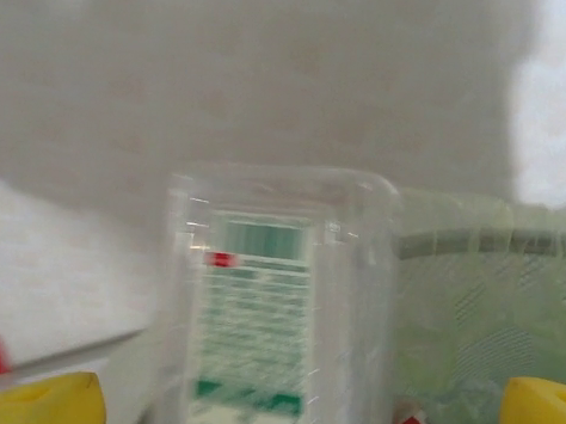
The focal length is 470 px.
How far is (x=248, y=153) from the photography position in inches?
12.75

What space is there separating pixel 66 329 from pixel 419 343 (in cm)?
50.7

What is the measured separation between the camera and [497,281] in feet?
0.49

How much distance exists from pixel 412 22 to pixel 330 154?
0.361ft

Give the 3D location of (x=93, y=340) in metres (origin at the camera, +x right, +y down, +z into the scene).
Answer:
(-0.245, 0.167, 0.613)

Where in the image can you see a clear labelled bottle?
[276, 335]

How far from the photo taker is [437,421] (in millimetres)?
235

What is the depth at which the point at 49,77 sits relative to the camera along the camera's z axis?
260 mm

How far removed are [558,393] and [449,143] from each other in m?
0.27

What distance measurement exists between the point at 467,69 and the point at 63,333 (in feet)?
1.79

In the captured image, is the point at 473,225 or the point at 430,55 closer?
the point at 473,225

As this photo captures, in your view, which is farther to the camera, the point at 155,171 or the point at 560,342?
the point at 155,171

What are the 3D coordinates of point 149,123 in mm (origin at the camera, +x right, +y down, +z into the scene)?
(-82, -55, 294)

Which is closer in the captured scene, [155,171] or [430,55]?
[430,55]

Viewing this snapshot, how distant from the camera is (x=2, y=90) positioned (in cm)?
26.5

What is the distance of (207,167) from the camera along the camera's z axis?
333 millimetres

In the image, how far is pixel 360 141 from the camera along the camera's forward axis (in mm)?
321

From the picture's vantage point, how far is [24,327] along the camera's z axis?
562mm
